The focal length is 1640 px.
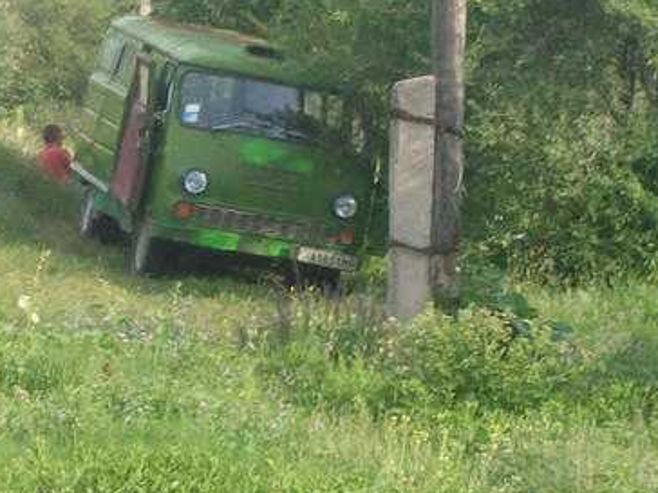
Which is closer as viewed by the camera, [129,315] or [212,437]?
[212,437]

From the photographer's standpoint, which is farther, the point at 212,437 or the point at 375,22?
the point at 375,22

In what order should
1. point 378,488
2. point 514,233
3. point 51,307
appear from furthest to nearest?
point 514,233
point 51,307
point 378,488

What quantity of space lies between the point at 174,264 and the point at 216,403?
343 inches

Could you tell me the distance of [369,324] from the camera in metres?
13.2

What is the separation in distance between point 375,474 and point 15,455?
1.82 metres

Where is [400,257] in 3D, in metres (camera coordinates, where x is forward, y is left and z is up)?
(13.83, -0.59, -0.09)

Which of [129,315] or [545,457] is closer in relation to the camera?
[545,457]

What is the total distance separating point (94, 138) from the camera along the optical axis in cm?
2005

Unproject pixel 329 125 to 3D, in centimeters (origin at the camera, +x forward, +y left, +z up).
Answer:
(1797, 0, 132)

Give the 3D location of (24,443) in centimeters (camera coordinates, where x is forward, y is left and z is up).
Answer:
(864, 162, -105)

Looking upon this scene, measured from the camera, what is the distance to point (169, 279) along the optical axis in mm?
17804

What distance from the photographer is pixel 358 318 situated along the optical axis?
13.3m

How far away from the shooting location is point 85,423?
904 centimetres

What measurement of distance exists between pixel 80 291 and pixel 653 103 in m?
6.19

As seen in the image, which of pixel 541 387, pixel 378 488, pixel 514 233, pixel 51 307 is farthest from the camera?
pixel 514 233

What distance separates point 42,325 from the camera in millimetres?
12103

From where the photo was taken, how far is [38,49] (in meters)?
42.6

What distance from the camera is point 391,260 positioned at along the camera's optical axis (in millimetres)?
13937

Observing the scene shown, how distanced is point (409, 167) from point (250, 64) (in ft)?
14.8

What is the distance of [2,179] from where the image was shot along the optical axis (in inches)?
847

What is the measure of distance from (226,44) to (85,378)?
8918 millimetres

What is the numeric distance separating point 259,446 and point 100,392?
1.57m
